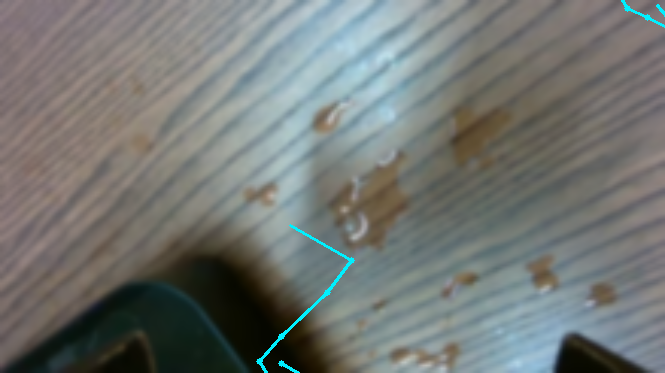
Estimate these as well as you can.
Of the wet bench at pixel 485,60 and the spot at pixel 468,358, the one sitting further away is the spot at pixel 468,358.
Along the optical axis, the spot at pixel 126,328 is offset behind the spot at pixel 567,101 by 2.4 inches.
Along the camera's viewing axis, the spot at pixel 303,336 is 8.0 inches out.
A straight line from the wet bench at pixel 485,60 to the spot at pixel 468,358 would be 5.2 inches long.
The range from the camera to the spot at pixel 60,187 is 8.3 inches.
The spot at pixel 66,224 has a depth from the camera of 8.5 inches.
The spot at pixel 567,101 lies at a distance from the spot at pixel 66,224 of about 9.3 inches.
